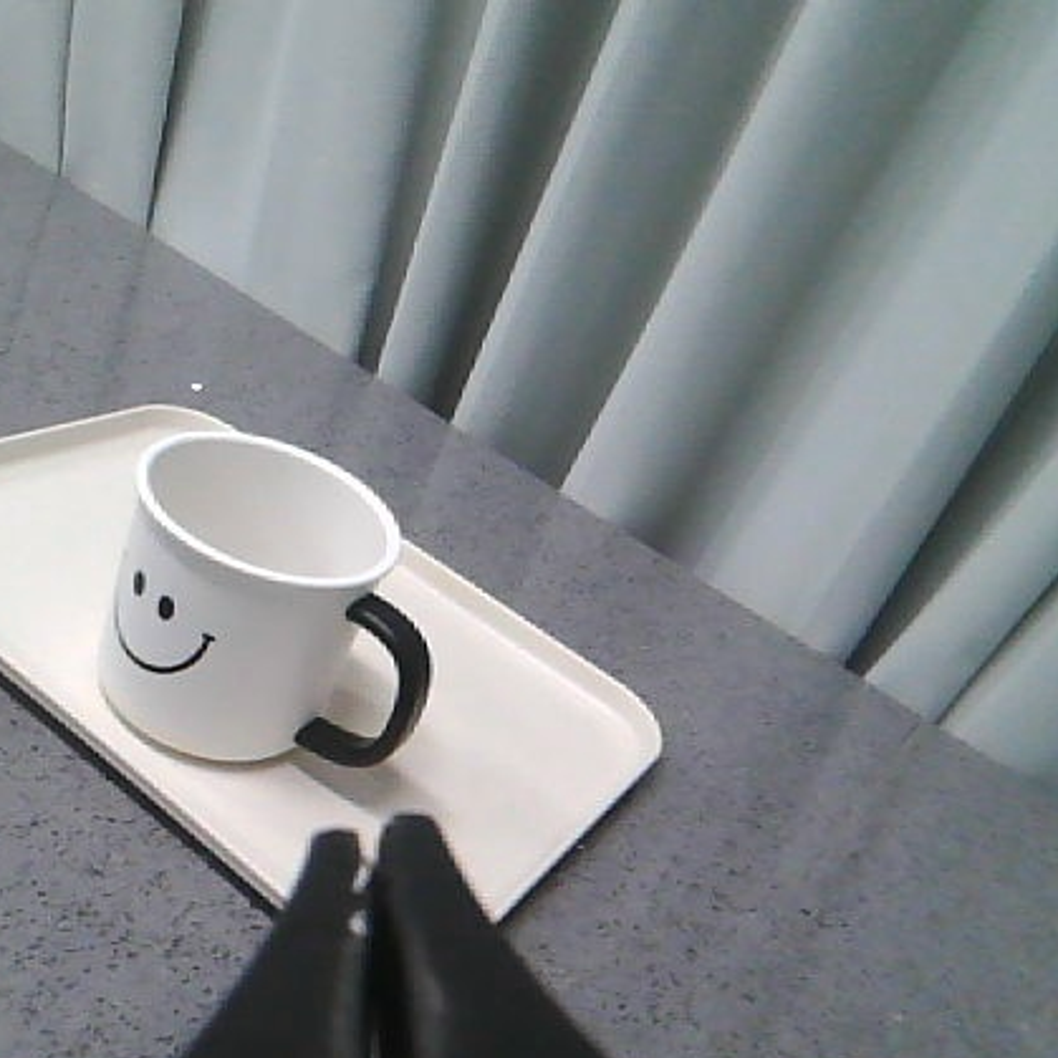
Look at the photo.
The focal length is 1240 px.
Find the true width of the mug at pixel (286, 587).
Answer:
Approximately 0.103m.
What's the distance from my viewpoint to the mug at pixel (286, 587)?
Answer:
Looks like 0.387m.
